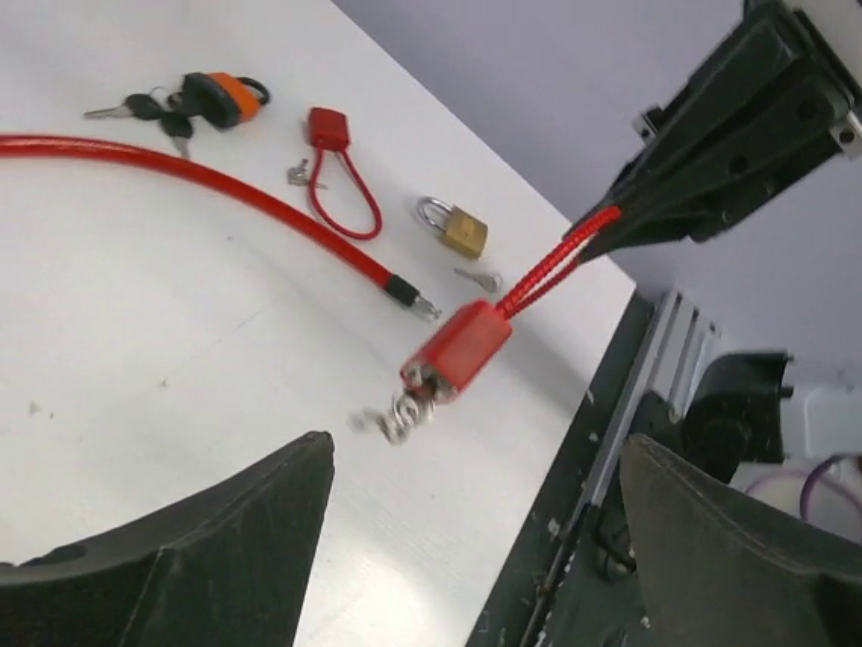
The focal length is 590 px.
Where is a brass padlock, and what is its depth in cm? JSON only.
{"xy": [462, 231], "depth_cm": 54.9}
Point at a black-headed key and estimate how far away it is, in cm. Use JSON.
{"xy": [140, 106], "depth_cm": 42.6}
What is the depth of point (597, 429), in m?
0.557
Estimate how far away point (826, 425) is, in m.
0.401
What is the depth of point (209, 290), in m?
0.387
